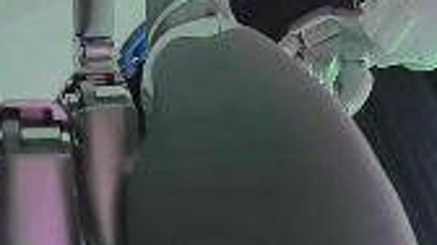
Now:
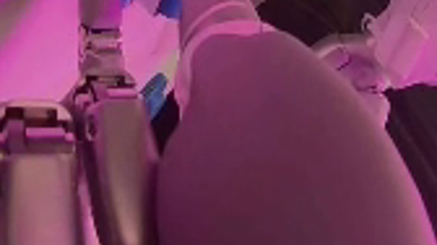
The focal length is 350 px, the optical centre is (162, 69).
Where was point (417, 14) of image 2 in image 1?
out of view
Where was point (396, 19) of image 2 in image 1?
out of view
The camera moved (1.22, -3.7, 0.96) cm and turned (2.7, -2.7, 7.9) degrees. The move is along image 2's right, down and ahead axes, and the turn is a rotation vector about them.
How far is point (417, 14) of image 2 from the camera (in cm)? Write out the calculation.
Match in image 1: out of view, so can't triangulate
Depth: about 30.2 cm
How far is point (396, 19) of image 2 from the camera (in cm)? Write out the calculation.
Match in image 1: out of view, so can't triangulate
Depth: about 31.7 cm
